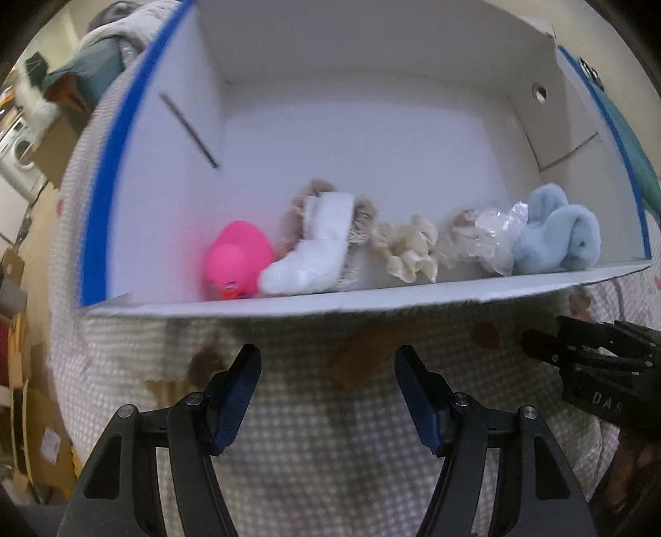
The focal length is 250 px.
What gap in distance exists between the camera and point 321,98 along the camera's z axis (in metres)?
0.186

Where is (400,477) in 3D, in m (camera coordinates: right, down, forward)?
(0.043, 0.116, 0.112)

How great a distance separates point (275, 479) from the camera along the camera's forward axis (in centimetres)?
11.2

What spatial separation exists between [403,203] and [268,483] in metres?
0.207

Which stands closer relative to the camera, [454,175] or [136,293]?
[136,293]

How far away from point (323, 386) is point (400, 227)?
0.380 ft

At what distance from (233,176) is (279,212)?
0.171 feet

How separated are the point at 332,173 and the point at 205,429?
178mm

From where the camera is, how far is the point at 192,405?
67mm

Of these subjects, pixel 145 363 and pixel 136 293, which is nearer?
pixel 136 293

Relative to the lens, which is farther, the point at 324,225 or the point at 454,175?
the point at 454,175

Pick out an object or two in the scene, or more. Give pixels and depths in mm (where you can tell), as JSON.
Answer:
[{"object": "checked bedspread", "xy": [330, 454], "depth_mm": 123}, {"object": "light blue plush", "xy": [557, 236]}, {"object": "white sock", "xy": [316, 248], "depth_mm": 142}, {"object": "pink duck", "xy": [237, 257], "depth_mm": 140}, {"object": "cream scrunchie", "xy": [409, 248], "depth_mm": 152}, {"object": "clear plastic packet", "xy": [485, 239]}]

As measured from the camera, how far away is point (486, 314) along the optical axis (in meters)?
0.164

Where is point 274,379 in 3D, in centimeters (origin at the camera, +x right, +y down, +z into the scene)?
(-3.2, 5.9, 14.2)

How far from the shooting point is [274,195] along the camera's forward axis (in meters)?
0.178

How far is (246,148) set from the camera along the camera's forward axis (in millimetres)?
182

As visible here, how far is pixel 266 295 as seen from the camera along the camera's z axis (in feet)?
0.388

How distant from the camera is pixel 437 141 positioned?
0.604ft
